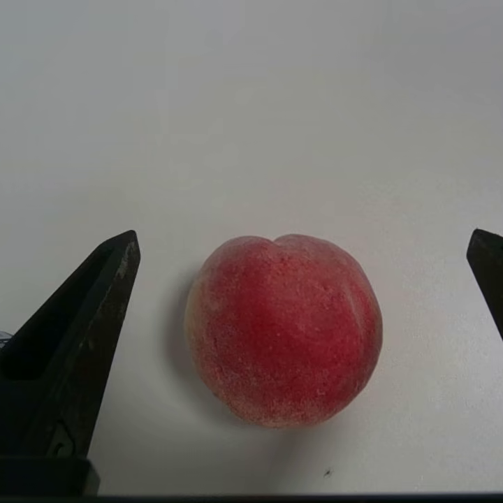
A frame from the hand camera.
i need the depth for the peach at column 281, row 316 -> Somewhere near 14.4 centimeters.
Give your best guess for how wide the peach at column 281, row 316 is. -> Close to 7.1 centimeters.
